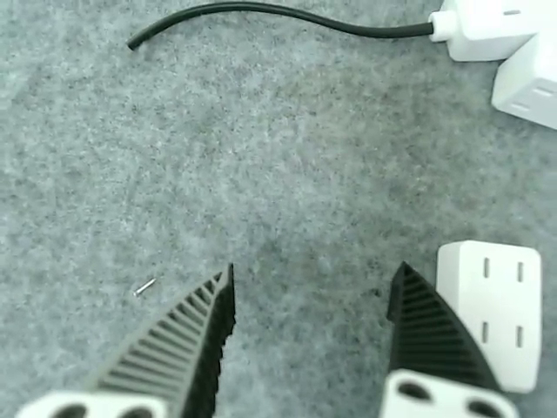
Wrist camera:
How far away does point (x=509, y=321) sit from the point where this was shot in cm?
13.4
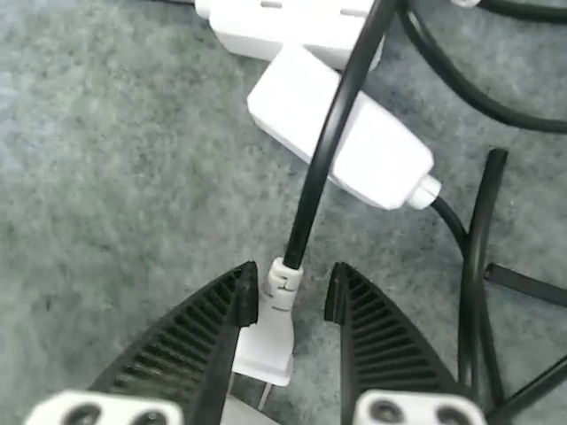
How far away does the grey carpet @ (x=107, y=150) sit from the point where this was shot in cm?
13.5
